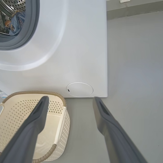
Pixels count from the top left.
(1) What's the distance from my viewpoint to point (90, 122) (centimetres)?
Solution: 42.2 cm
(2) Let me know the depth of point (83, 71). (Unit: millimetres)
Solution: 353 mm
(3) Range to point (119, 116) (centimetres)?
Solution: 42.2 cm
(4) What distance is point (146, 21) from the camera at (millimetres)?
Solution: 821 mm
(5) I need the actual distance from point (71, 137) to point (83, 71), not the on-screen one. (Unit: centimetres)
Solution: 23.7 cm
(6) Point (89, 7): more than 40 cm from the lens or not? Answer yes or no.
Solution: no
